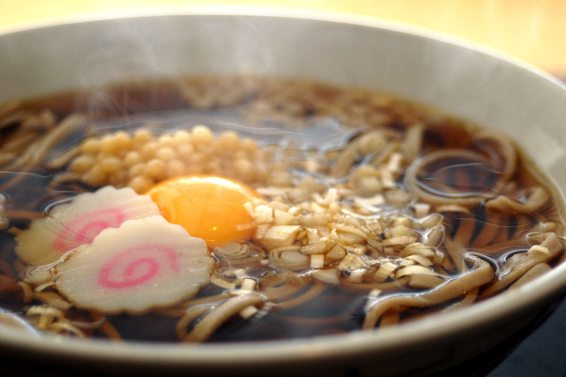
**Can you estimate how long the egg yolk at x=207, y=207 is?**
about 3.6cm

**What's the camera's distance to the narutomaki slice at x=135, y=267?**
about 20.3cm

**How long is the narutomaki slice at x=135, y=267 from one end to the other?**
about 4.5cm

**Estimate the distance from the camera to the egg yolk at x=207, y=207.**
about 22.7cm

